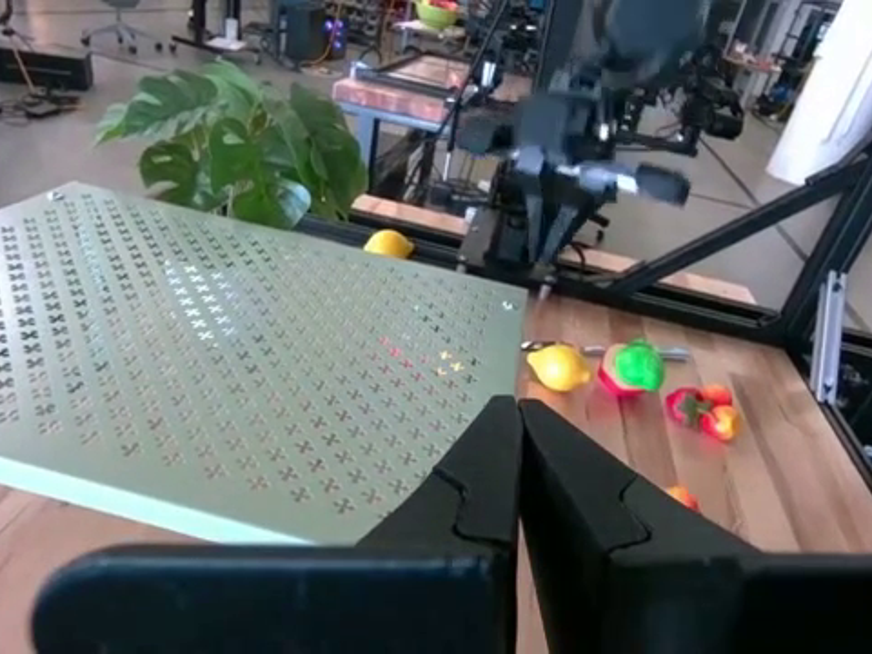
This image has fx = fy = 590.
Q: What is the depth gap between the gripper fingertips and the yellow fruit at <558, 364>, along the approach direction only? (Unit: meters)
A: 0.41 meters along the approach axis.
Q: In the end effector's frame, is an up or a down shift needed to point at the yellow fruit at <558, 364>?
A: Go down.
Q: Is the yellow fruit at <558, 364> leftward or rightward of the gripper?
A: Hmm, right.
